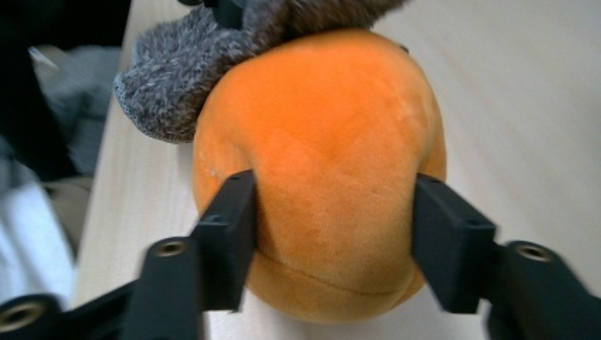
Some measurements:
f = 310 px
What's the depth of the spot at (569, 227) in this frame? about 19.6 centimetres
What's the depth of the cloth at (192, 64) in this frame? about 14.0 centimetres
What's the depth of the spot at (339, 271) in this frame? about 8.3 centimetres
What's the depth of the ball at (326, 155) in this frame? about 8.6 centimetres
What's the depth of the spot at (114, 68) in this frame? about 143.2 centimetres
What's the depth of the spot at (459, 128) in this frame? about 25.0 centimetres
